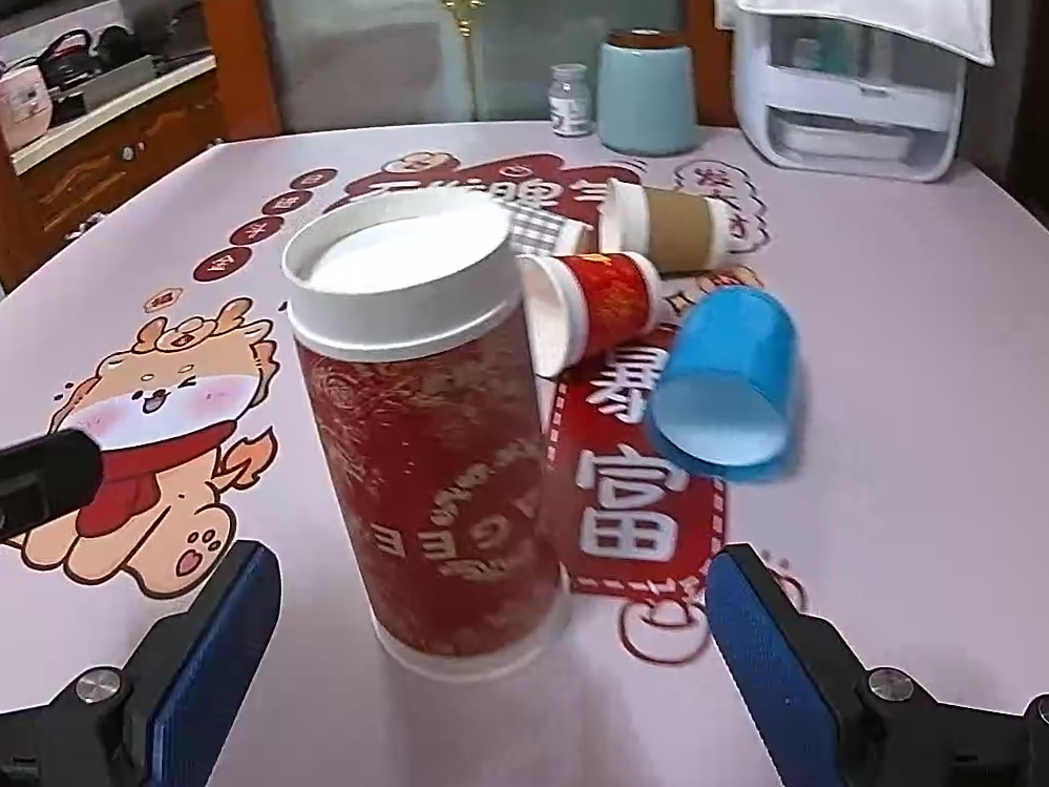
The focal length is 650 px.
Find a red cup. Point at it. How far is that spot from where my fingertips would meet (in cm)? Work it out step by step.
Where the fingertips would meet: pixel (498, 567), depth: about 12.9 cm
Red cup: pixel (589, 305), depth: about 35.7 cm
Ahead = object depth - fingertip depth = 35.7 - 12.9 = 22.8 cm
Right of the fingertips: about 5.3 cm
Down from the fingertips: about -8.3 cm
Distance = sqrt(ahead^2 + right^2 + down^2) = sqrt(22.8^2 + 5.3^2 + (-8.3)^2) = 24.8 cm
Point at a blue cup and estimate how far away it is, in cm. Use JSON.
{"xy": [717, 418], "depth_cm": 30.4}
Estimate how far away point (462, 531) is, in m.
0.193
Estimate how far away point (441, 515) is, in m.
0.187
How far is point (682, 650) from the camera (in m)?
0.245
